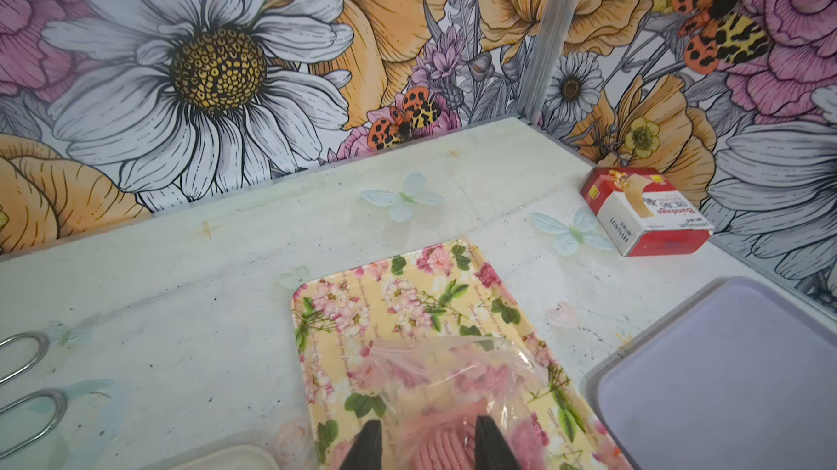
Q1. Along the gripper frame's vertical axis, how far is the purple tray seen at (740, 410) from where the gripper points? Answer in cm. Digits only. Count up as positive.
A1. -15.6

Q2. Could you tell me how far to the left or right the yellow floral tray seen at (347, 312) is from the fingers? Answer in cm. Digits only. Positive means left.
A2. +8.6

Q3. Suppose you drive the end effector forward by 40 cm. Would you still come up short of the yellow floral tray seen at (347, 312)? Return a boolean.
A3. False

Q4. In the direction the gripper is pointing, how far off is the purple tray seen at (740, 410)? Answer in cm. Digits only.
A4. 13.5

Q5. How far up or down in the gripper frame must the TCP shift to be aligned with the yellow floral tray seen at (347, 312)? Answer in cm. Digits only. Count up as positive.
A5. -9.8

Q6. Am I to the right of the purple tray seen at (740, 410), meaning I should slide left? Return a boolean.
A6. False

